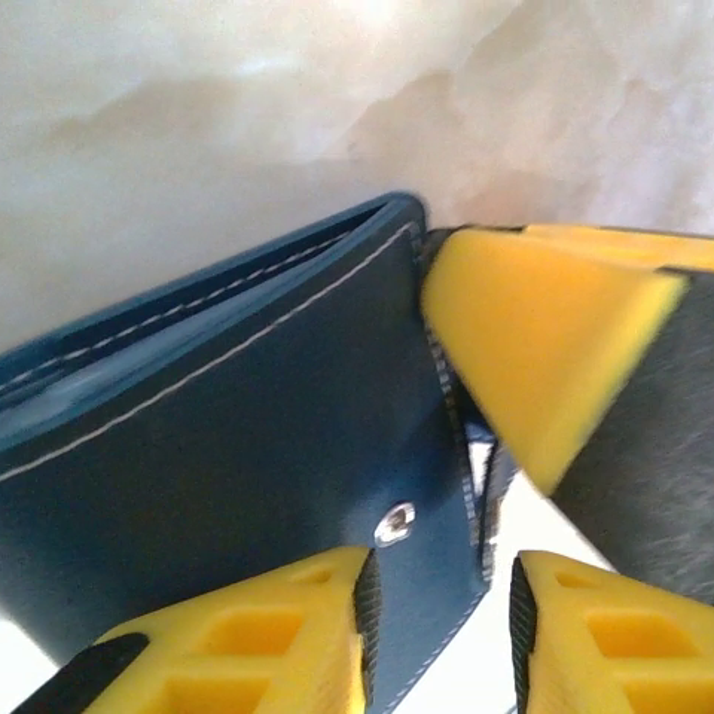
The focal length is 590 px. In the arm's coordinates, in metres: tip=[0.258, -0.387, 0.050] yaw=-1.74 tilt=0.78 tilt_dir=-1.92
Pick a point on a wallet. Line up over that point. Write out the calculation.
Wallet: at (253, 417)
Spot straight below the gripper: (372, 510)
Error right in the picture ~ -0.017 m
Error up in the picture ~ 0.031 m
Picture right, in the arm's axes = (cos(yaw), sin(yaw)) = (cos(-1.74), sin(-1.74)) = (-0.168, -0.986)
Picture up, in the arm's axes = (-sin(yaw), cos(yaw)) = (0.986, -0.168)
Move = error right * picture right + error up * picture up = -0.017 * (-0.168, -0.986) + 0.031 * (0.986, -0.168) = (0.033, 0.012) m
Target = tip + move = (0.258, -0.387) + (0.033, 0.012) = (0.291, -0.375) m
Length of the move = sqrt(0.033**2 + 0.012**2) = 0.035 m
Already lined up (within 0.02 m)? 0.035 >= 0.02, so no
